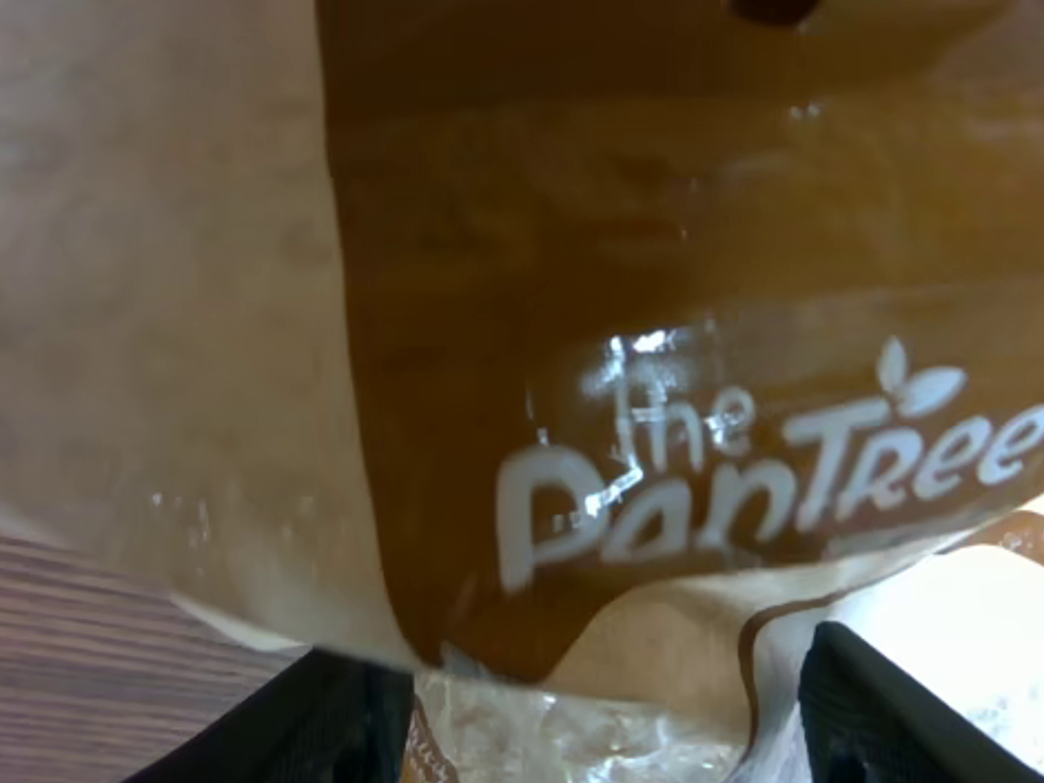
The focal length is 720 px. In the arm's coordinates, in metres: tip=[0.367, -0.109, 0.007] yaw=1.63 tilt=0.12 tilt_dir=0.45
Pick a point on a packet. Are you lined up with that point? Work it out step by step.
Packet: pixel (510, 329)
Going straight down, the gripper lands at: (590, 640)
Offset right in the image ≈ -0.010 m
Offset up in the image ≈ 0.042 m
Image right, in the arm's axes = (cos(yaw), sin(yaw)) = (cos(1.63), sin(1.63)) = (-0.059, 0.998)
Image up, in the arm's axes = (-sin(yaw), cos(yaw)) = (-0.998, -0.059)
Move = offset right × image right + offset up × image up = -0.010 × (-0.059, 0.998) + 0.042 × (-0.998, -0.059) = (-0.041, -0.012) m
Target = tip + move = (0.367, -0.109) + (-0.041, -0.012) = (0.326, -0.121) m
Length of the move = √((-0.041)² + (-0.012)²) = 0.043 m
Lined up (within 0.02 m)? 0.043 ≥ 0.02, so no
